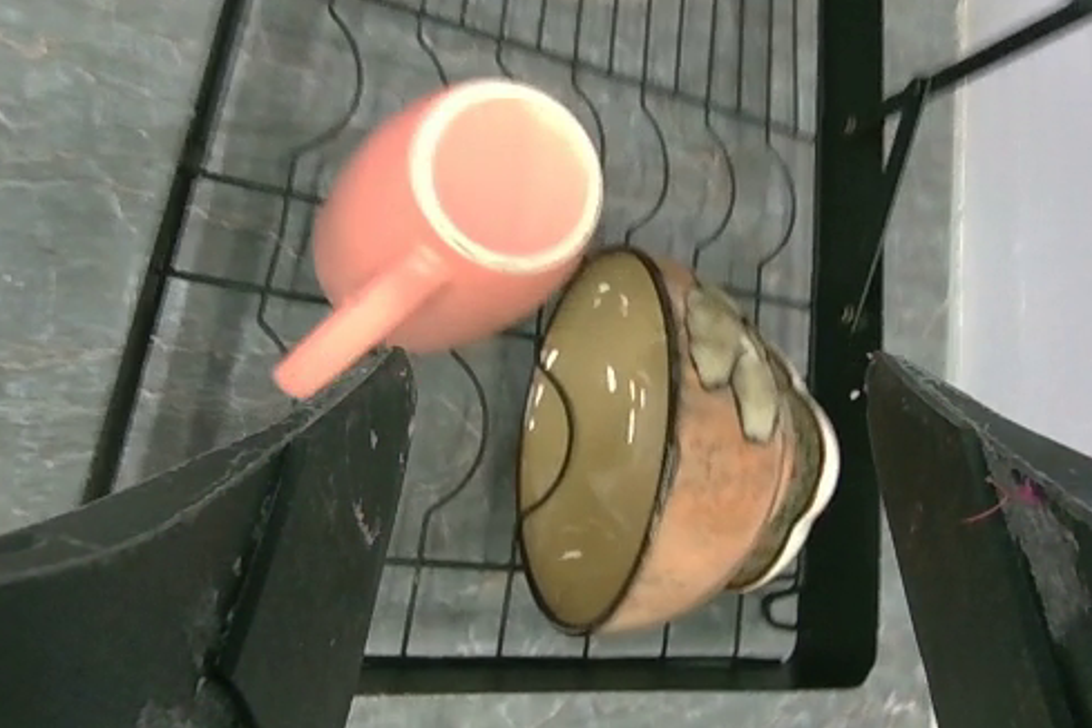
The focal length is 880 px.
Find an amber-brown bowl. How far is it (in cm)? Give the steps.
Location: (695, 409)
Endpoints: (655, 260), (655, 624)
Size in pixels = 624 − 260 = 364 px
True size ≈ 11.0 cm
Distance from the camera = focal length × true size ÷ size in pixels = 880 × 11.0 ÷ 364 = 26.6 cm
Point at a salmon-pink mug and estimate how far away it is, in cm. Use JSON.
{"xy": [458, 215], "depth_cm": 24.2}
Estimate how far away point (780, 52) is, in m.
0.483
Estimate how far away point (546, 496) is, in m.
0.340
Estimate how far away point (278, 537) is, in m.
0.095
